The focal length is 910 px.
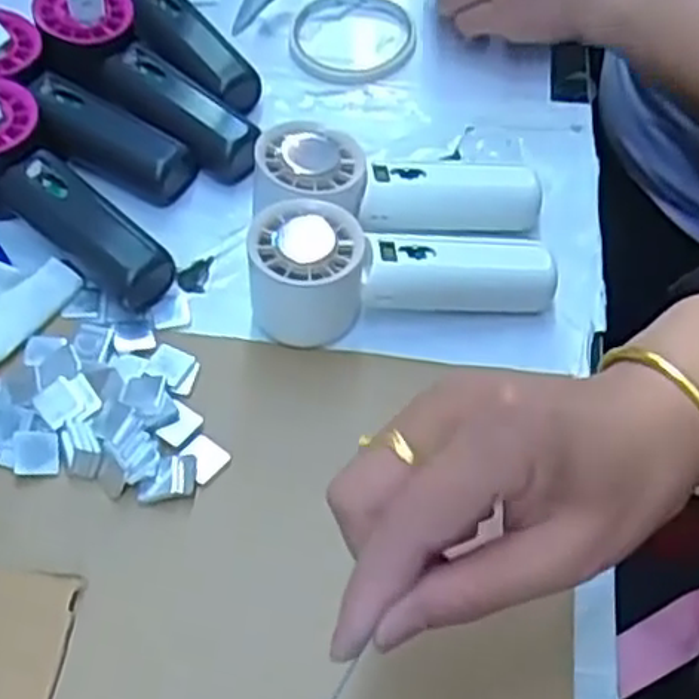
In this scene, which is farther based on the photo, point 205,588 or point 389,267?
point 389,267

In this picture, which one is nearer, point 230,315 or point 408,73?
point 230,315

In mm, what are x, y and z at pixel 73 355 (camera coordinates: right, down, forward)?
(-136, 4, 450)

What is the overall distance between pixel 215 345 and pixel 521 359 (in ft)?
0.521

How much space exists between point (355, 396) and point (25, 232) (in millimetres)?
212

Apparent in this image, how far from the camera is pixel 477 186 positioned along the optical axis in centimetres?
51.2

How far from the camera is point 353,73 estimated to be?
62.4 centimetres

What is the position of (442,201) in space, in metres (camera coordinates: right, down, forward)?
(0.051, -0.079, 0.515)

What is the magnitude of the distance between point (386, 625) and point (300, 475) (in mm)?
164

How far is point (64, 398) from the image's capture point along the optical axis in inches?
16.95

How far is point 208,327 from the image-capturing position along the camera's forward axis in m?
0.487

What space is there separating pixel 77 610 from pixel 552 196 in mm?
359

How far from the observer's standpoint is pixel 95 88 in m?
0.552

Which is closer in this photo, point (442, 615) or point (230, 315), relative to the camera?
point (442, 615)

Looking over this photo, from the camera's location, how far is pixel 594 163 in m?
0.575

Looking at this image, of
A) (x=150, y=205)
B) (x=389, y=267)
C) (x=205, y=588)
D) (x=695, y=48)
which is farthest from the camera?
(x=695, y=48)

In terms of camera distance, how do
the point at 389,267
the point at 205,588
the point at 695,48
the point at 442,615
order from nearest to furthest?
1. the point at 442,615
2. the point at 205,588
3. the point at 389,267
4. the point at 695,48

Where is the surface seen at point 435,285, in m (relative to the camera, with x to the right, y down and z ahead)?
(0.044, -0.031, 0.476)

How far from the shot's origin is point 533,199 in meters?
0.523

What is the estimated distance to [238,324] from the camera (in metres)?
0.490

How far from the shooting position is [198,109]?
550mm

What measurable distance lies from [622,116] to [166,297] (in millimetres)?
402

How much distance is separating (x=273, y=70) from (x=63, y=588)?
0.375 m
